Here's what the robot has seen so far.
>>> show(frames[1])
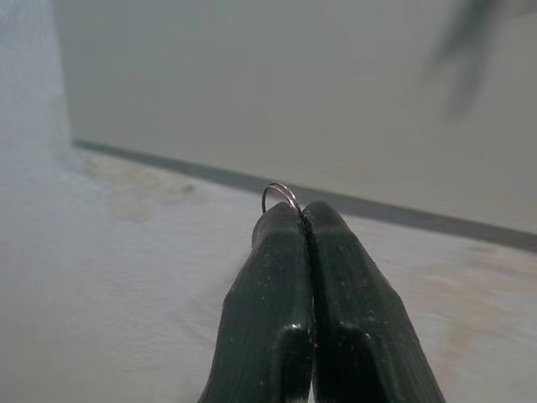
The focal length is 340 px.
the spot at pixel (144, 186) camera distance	23.5 cm
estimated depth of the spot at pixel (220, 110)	19.4 cm
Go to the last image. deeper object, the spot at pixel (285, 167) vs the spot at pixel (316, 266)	The spot at pixel (285, 167)
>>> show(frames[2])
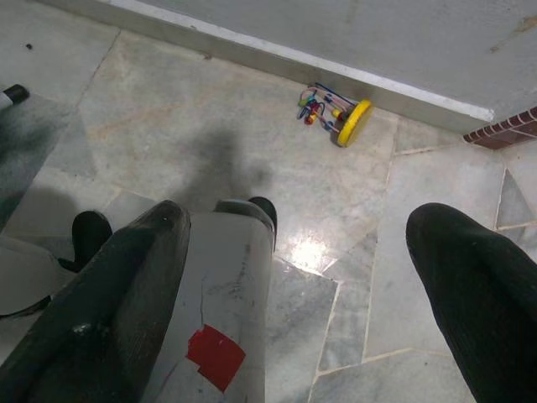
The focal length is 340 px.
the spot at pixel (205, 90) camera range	63.9 cm
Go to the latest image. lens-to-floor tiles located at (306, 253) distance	62.5 cm
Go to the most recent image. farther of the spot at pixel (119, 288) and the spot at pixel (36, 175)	The spot at pixel (36, 175)
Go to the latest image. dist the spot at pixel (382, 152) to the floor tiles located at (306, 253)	23.2 cm
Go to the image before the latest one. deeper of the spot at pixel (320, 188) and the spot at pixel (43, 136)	The spot at pixel (43, 136)
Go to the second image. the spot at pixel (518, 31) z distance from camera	36.2 cm
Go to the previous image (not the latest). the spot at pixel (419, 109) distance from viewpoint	16.1 cm
